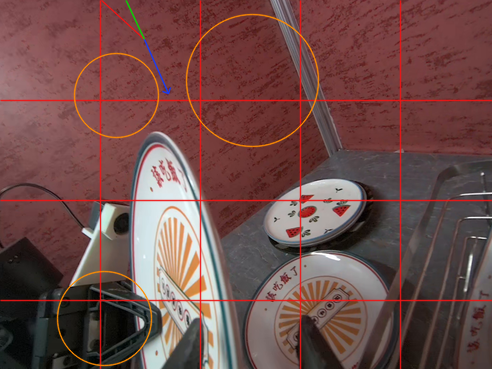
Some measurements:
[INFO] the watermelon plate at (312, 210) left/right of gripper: right
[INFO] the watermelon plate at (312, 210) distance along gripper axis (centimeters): 37.3
